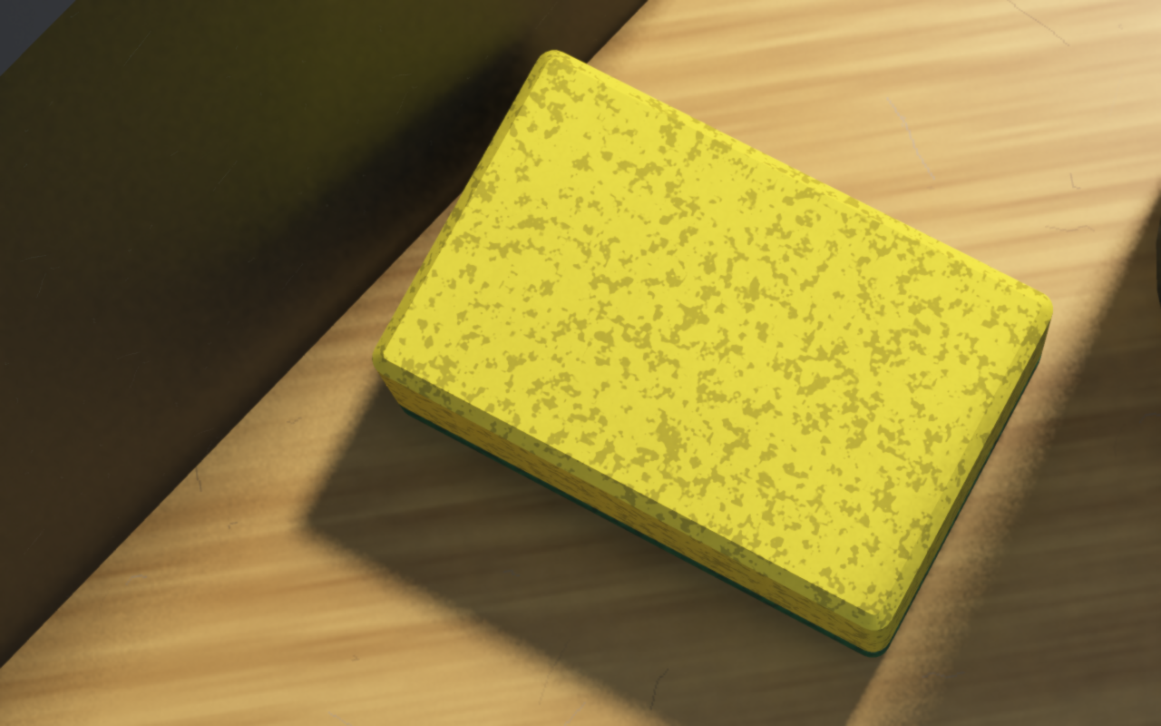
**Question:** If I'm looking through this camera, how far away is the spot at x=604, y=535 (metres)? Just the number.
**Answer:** 0.516

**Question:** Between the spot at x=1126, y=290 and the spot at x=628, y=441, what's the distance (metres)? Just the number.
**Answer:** 0.090

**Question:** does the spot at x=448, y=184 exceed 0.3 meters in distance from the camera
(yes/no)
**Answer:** Yes

